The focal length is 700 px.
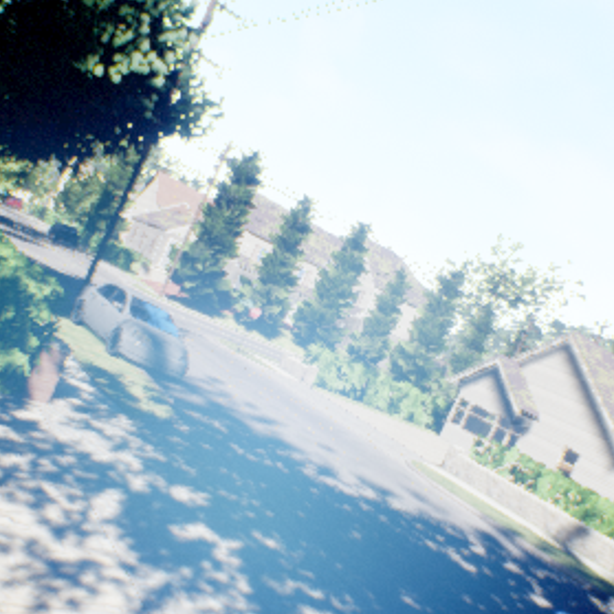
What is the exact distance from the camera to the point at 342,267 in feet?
185

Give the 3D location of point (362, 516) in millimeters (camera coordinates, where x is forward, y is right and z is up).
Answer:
(13096, 1067, -3972)

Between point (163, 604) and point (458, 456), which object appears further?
point (458, 456)

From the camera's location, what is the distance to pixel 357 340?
198 ft

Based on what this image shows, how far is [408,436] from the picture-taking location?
1229 inches

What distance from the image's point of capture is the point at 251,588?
7604 mm

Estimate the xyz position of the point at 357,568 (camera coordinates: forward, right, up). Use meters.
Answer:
(9.93, 0.75, -3.78)

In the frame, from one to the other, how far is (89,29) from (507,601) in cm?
1488

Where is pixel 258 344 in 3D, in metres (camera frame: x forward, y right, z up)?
(47.31, -3.12, -2.63)

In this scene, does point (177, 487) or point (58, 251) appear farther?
point (58, 251)

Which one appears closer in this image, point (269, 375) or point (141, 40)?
point (141, 40)

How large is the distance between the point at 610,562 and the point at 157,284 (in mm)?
46043

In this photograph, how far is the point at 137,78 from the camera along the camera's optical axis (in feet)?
57.5

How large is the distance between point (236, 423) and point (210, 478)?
5.66 m

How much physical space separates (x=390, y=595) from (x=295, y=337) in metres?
46.9

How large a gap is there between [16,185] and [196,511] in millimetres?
37806

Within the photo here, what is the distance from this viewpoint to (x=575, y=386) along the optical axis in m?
33.5

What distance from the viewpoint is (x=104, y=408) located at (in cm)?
1237

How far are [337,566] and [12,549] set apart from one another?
4703 mm

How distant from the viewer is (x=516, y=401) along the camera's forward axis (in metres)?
33.8

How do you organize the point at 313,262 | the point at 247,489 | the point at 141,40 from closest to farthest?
1. the point at 247,489
2. the point at 141,40
3. the point at 313,262

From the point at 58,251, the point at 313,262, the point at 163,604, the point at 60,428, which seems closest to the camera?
the point at 163,604

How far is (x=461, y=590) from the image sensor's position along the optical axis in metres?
11.1
